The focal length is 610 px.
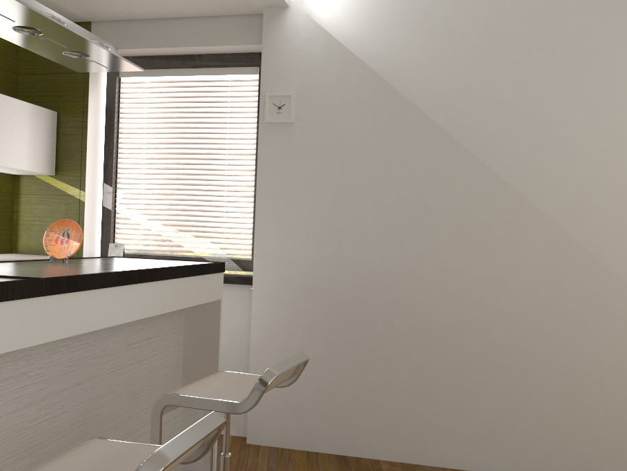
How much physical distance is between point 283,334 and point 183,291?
108cm

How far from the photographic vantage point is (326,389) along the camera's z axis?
3.63 m

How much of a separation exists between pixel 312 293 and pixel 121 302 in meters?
1.58

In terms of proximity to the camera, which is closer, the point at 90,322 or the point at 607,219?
the point at 90,322

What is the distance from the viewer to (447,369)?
3.48m

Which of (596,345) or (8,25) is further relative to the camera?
(596,345)

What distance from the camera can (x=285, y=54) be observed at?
3711 mm

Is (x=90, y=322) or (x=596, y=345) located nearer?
(x=90, y=322)

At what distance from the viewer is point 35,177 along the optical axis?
13.8 ft

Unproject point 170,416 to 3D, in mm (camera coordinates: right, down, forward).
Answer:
(-739, 932, 3137)

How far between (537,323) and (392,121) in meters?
1.40

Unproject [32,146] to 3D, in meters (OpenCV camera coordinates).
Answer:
(-1.81, -0.57, 3.93)

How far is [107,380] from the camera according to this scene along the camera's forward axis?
8.35 feet

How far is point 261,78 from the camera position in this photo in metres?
3.75

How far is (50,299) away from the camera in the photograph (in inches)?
72.7

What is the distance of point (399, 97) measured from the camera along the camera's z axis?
356 cm

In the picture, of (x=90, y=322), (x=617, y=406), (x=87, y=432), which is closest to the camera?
(x=90, y=322)

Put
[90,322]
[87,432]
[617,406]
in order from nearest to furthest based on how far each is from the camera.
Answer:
[90,322], [87,432], [617,406]

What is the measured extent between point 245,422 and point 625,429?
2.18 metres

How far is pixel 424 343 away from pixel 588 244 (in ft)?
3.42

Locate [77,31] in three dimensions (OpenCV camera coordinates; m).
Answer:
(-0.92, -0.80, 2.40)

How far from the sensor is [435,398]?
11.5 ft

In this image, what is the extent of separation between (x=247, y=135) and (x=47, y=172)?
34.7ft
